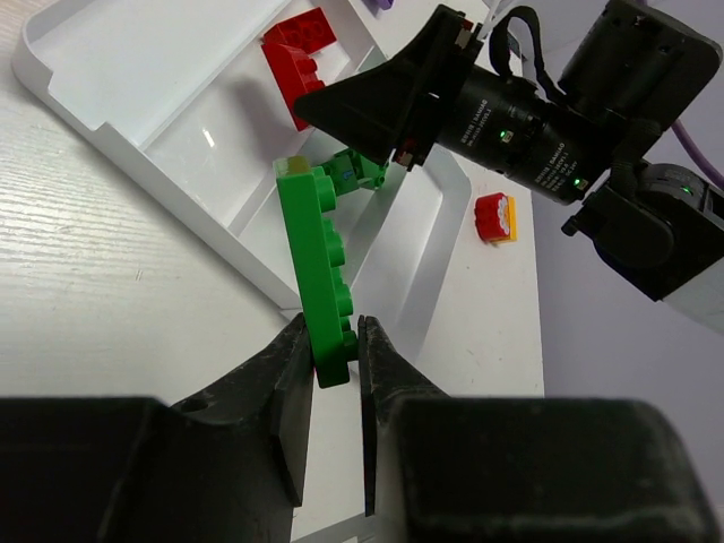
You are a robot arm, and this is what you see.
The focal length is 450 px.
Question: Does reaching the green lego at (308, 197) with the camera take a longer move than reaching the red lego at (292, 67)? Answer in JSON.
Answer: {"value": "no"}

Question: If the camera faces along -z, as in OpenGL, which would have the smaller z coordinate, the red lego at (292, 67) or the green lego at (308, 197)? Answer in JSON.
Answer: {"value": "the red lego"}

